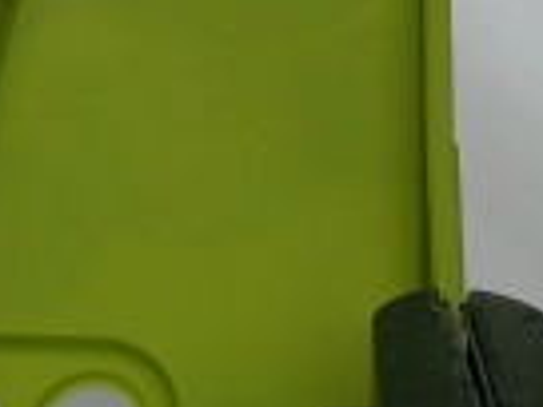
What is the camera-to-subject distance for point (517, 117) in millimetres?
326

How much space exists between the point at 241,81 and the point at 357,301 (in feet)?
0.14

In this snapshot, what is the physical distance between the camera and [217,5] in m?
0.14

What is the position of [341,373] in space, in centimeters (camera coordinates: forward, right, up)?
(9.8, 0.8, -2.0)

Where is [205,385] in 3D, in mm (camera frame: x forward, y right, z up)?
(99, -7, -21)

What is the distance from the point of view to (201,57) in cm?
13.3

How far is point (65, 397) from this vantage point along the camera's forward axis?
101 millimetres

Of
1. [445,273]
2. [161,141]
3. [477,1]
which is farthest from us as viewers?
[477,1]

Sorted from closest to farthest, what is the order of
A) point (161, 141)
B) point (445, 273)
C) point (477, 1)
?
point (445, 273), point (161, 141), point (477, 1)

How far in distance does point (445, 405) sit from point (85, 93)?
0.07 metres

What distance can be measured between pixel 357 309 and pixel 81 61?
58 millimetres

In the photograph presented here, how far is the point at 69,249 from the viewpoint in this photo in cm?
11.1

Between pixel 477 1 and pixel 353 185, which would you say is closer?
pixel 353 185

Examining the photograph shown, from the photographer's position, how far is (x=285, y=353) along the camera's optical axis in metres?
0.10

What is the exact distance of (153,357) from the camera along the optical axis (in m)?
0.10

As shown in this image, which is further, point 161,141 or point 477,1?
point 477,1

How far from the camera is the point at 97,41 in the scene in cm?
13.6

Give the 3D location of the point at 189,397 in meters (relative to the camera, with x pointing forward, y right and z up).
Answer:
(0.098, -0.009, -0.022)

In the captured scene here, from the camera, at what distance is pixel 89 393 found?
0.10 meters

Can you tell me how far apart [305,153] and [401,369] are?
0.145ft

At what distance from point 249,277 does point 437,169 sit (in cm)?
2.7

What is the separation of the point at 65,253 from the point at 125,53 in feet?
0.12
